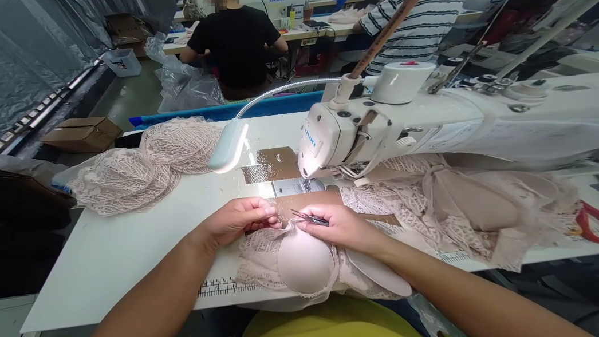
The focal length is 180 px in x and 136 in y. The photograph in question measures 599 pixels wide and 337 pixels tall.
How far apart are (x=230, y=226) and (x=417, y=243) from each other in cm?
29.6

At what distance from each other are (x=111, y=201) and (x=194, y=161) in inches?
7.17

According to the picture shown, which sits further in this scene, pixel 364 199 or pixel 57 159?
pixel 57 159

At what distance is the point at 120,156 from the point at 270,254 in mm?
367

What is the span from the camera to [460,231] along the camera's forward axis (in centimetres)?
32.9

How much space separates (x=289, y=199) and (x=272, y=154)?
0.490 feet

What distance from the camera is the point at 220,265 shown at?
24.6cm

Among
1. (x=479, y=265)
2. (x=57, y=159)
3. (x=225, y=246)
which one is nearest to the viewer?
(x=225, y=246)

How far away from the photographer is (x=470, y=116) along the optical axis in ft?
0.714

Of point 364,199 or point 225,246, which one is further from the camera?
point 364,199

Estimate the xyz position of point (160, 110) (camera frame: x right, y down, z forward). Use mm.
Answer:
(-1105, -628, 1234)

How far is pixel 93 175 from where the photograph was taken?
25.6 centimetres

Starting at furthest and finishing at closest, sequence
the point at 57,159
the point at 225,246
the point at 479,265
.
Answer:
the point at 57,159, the point at 479,265, the point at 225,246

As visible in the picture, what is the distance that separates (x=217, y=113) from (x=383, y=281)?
2.156 ft

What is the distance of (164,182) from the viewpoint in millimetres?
296

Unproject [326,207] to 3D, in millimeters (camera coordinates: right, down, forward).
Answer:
(36, 75, 271)

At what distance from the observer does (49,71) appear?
3.494 ft

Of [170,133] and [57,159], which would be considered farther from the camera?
[57,159]

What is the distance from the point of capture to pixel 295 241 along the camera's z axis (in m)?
0.271

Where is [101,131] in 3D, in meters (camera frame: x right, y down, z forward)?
(-1.695, -0.436, 1.194)

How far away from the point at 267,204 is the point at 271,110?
1.682 ft

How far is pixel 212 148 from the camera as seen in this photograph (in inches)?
14.86

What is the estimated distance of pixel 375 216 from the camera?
34.1cm
